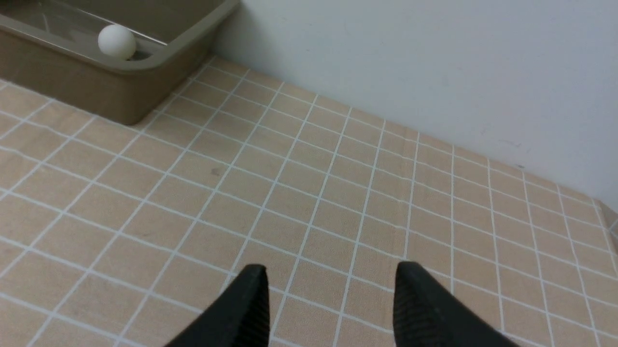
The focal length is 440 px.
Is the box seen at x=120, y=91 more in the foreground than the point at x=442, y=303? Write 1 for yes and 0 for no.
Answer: 0
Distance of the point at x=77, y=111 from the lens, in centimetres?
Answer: 44.7 cm or so.
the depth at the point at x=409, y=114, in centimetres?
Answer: About 58.3 cm.
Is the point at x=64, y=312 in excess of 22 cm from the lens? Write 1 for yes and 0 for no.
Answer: 1
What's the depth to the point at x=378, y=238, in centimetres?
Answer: I'd estimate 43.3 cm.
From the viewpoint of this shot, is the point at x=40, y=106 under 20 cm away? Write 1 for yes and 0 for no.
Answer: 0
